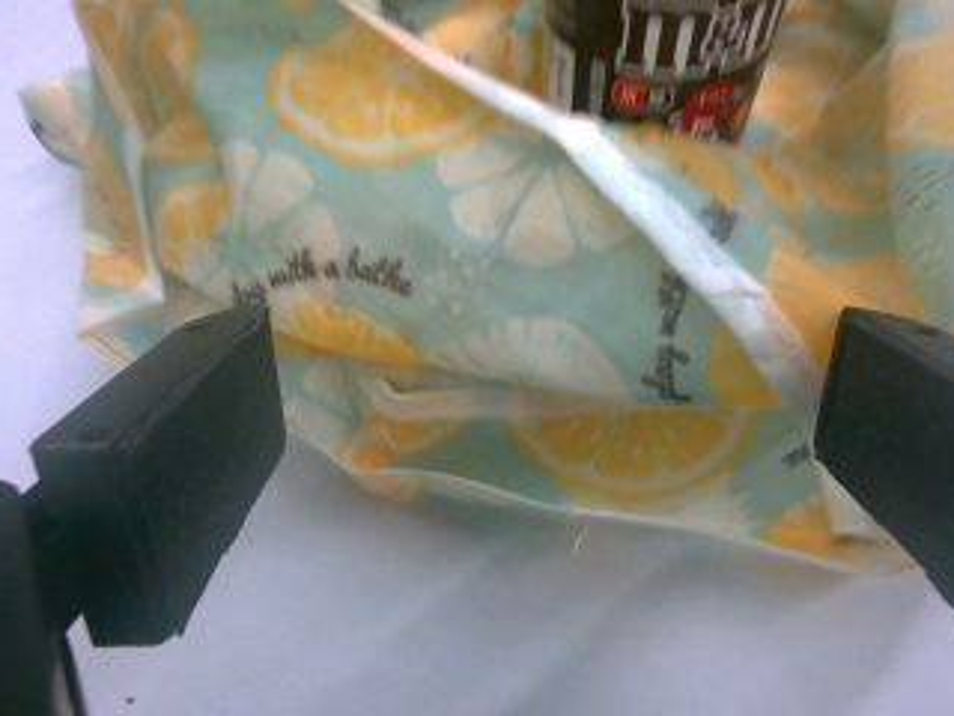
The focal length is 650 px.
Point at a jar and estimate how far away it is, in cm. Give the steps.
Position in the image: (666, 61)
Edges: (550, 71), (761, 71)
Span in the image = 761 - 550 = 211 px
Physical span ~ 5.6 cm
Distance = focal length * physical span / span in the image = 650 * 5.6 / 211 = 17.3 cm
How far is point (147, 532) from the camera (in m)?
0.07
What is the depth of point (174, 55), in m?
0.14
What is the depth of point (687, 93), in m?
0.17
